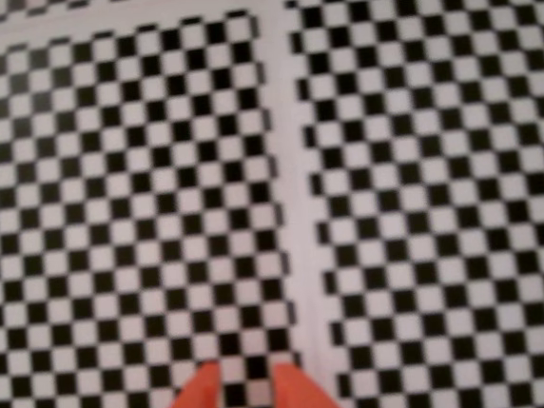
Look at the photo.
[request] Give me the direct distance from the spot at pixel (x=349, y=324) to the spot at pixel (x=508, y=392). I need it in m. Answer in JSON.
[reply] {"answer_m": 0.049}
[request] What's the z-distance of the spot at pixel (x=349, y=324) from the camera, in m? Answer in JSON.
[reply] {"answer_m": 0.097}
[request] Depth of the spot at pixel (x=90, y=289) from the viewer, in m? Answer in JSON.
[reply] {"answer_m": 0.098}
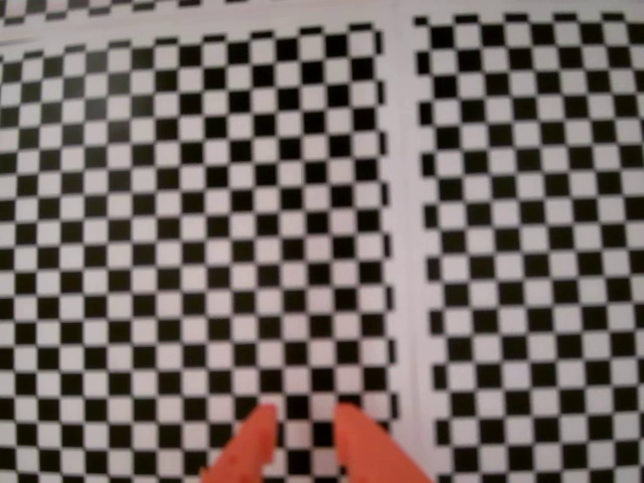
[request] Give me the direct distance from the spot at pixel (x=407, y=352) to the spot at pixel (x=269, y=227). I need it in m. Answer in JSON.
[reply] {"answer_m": 0.052}
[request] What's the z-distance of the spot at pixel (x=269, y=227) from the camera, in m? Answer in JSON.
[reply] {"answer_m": 0.100}
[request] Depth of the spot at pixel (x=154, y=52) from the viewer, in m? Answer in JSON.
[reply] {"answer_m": 0.102}
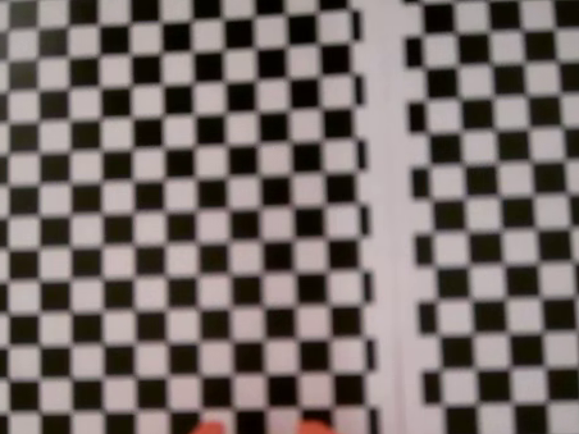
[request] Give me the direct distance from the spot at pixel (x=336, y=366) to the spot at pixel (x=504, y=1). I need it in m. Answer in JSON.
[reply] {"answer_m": 0.089}
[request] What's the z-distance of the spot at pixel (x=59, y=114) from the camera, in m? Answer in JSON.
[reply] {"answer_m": 0.101}
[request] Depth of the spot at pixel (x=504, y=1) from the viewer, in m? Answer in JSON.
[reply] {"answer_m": 0.100}
